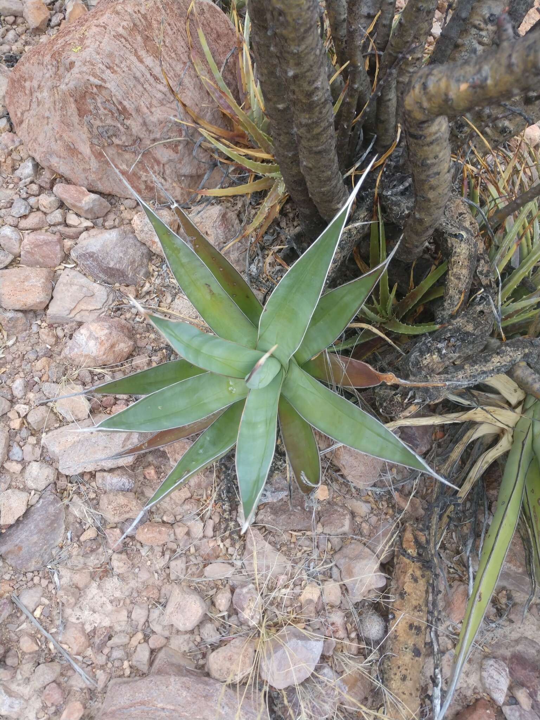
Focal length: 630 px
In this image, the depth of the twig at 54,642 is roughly 27.8 inches.
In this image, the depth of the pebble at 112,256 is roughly 32.5 inches.
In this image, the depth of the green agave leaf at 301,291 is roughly 24.8 inches.
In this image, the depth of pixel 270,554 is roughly 29.7 inches.
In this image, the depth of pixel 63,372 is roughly 31.3 inches.
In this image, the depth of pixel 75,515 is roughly 29.5 inches.
